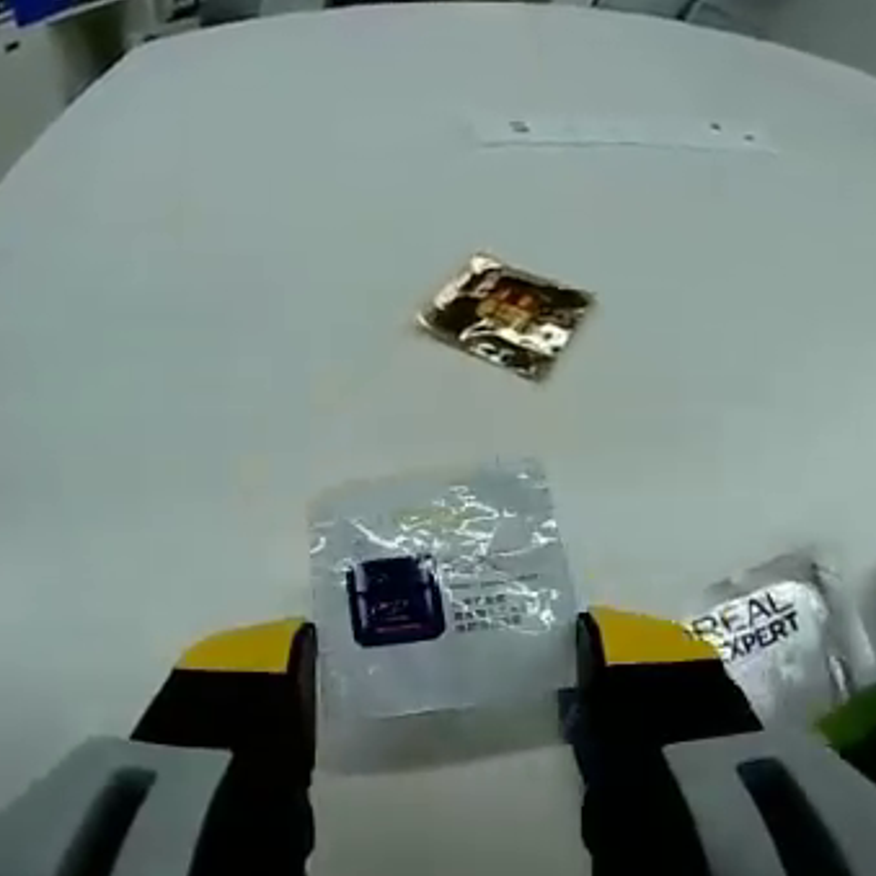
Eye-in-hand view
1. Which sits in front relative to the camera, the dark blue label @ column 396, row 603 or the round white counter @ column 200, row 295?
The dark blue label, I think.
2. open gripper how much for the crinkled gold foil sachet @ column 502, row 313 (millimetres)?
Best guess: 66 millimeters.
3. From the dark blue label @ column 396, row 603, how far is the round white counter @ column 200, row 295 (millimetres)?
Around 207 millimeters.
